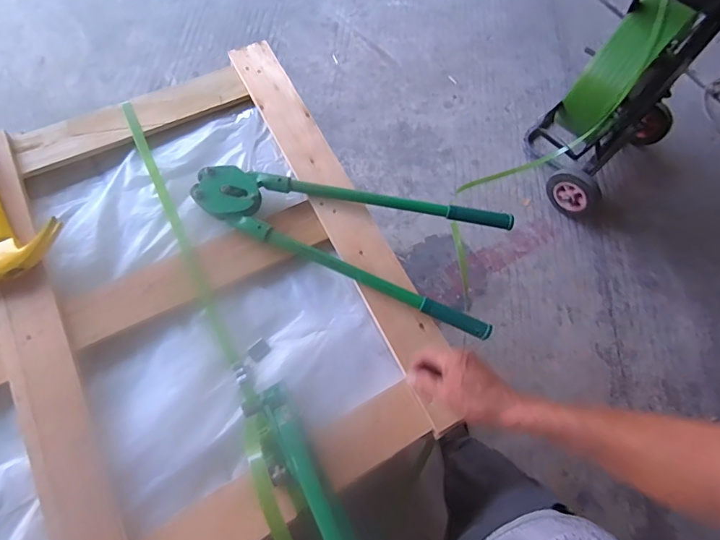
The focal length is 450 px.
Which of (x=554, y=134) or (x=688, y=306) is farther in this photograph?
(x=688, y=306)

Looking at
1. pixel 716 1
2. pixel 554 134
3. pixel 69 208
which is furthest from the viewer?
pixel 554 134

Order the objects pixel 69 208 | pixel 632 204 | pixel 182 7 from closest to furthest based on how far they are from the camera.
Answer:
pixel 69 208 → pixel 632 204 → pixel 182 7

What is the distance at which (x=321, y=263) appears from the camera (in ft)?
2.384

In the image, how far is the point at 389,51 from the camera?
206.3cm

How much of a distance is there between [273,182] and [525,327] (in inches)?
44.53

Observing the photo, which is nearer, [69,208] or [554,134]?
[69,208]

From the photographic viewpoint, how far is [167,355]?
2.228ft

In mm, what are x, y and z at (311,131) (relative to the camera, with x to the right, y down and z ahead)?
(-86, -249, 796)

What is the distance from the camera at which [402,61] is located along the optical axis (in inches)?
80.37

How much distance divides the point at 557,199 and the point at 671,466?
150.3cm

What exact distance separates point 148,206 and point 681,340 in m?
1.803

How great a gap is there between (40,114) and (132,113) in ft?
4.236

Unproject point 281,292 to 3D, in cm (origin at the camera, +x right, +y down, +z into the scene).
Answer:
(-12.6, 3.4, 73.1)

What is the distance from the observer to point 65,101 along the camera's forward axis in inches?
69.31

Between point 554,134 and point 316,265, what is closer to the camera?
point 316,265

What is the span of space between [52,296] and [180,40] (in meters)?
1.764

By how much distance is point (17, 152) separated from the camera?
0.735m

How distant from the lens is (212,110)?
0.841 meters

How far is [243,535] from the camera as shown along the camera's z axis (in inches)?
24.34

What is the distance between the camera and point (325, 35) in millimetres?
2083

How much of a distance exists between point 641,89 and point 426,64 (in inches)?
35.06

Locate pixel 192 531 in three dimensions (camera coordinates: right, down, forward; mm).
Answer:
(-214, 331, 606)
